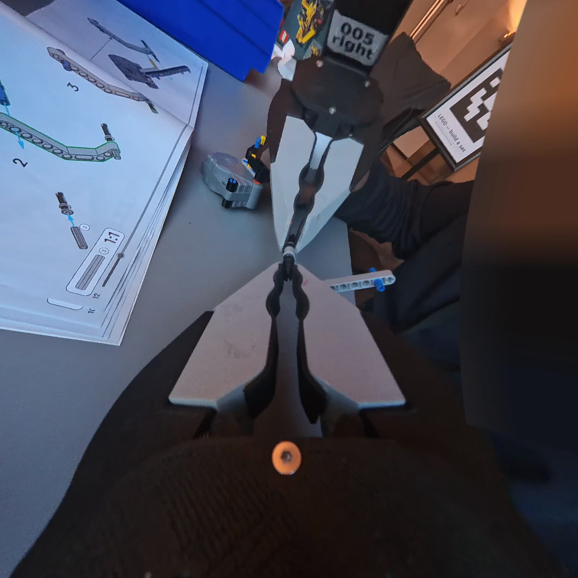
1. Compute the depth of the open instruction booklet at column 78, row 156 in camera coordinates. Measure in centimetres. Number only.
15
2. In this picture, how far from the camera is the grey motor block at column 231, row 181 (centimetres)? Number only.
20
3. How far away does the beam at column 362, row 281 sit from the point where this was shot (centimetres)? Number only.
17
4. In this picture, how far from the camera is the blue bin at column 219, row 31 (centimetres)? Number only.
32
